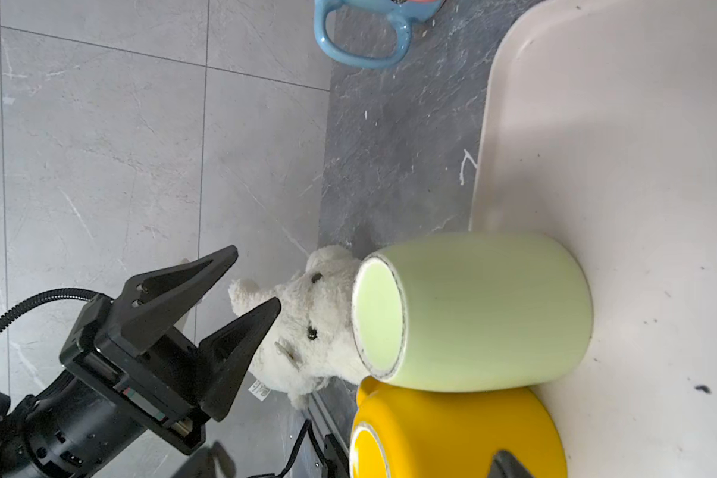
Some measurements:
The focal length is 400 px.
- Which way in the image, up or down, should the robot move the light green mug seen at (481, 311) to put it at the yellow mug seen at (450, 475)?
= down
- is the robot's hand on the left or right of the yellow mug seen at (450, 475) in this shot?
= left
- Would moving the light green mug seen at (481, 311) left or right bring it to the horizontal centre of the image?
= left
